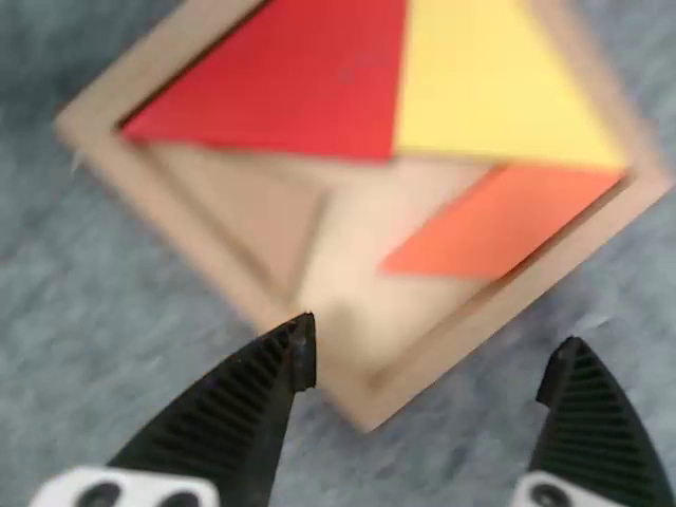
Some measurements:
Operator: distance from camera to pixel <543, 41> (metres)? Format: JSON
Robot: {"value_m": 0.126}
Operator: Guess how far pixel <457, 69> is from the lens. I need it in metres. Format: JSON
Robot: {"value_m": 0.125}
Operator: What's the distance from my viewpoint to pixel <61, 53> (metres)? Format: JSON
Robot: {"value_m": 0.119}
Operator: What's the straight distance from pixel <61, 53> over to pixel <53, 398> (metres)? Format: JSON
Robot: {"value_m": 0.096}
